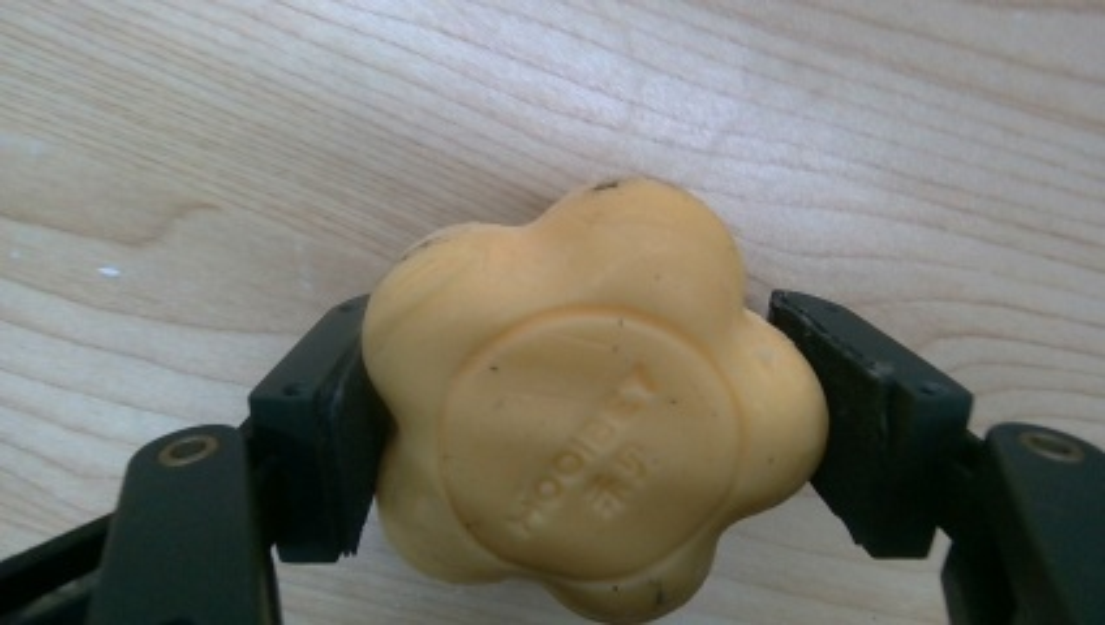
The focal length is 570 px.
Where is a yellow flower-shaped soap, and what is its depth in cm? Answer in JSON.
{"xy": [608, 404], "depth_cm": 6.4}
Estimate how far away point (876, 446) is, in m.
0.07
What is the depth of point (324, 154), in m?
0.11
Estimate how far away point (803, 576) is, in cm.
12.2
